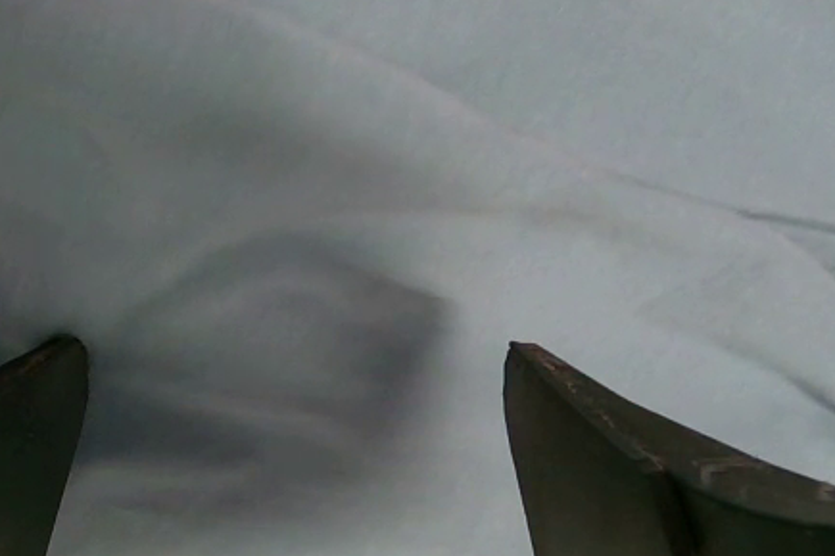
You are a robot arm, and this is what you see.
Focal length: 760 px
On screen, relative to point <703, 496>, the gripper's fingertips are higher.
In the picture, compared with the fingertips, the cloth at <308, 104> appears higher.
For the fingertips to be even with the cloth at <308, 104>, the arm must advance 3 cm.
